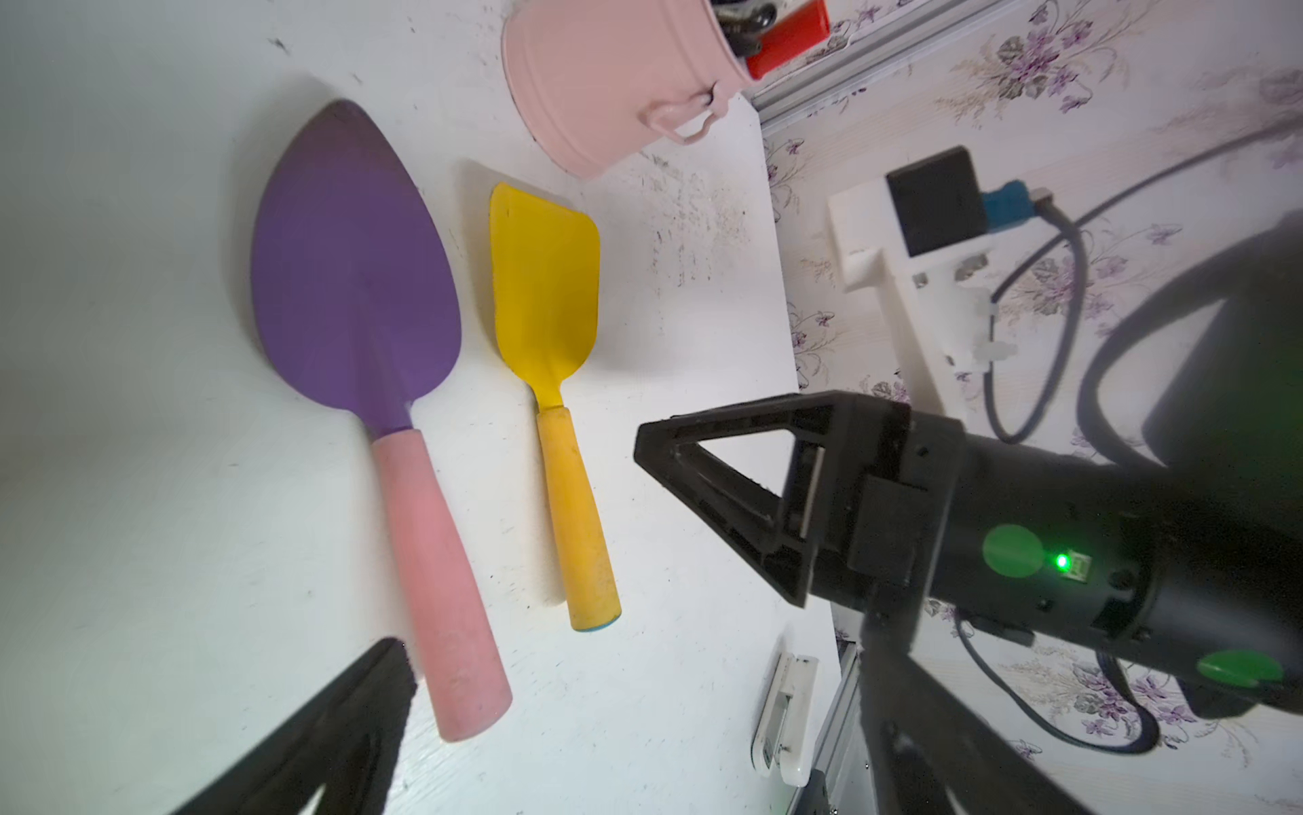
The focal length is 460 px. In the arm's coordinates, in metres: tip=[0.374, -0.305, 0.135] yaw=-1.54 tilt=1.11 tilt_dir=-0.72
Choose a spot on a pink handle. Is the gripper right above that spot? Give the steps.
Pink handle: at (450, 621)
Where the gripper would land: (371, 603)
Offset right in the picture ≈ 0.015 m
Offset up in the picture ≈ -0.005 m
Picture right, in the arm's axes = (cos(yaw), sin(yaw)) = (cos(-1.54), sin(-1.54)) = (0.031, -1.000)
Picture up, in the arm's axes = (-sin(yaw), cos(yaw)) = (1.000, 0.031)
Move = offset right × picture right + offset up × picture up = 0.015 × (0.031, -1.000) + (-0.005) × (1.000, 0.031) = (-0.005, -0.015) m
New position = tip + move = (0.374, -0.305) + (-0.005, -0.015) = (0.369, -0.320) m
Distance to move = √((-0.005)² + (-0.015)²) = 0.016 m
Lined up (within 0.02 m)? 0.016 < 0.02, so yes
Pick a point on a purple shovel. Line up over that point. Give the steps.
Purple shovel: at (355, 295)
Where the gripper would land: (371, 603)
Offset right in the picture ≈ -0.023 m
Offset up in the picture ≈ 0.104 m
Picture right, in the arm's axes = (cos(yaw), sin(yaw)) = (cos(-1.54), sin(-1.54)) = (0.031, -1.000)
Picture up, in the arm's axes = (-sin(yaw), cos(yaw)) = (1.000, 0.031)
Move = offset right × picture right + offset up × picture up = -0.023 × (0.031, -1.000) + 0.104 × (1.000, 0.031) = (0.103, 0.026) m
New position = tip + move = (0.374, -0.305) + (0.103, 0.026) = (0.477, -0.279) m
Distance to move = √(0.103² + 0.026²) = 0.106 m
Lined up before moving (within 0.02 m)? 0.106 ≥ 0.02, so no
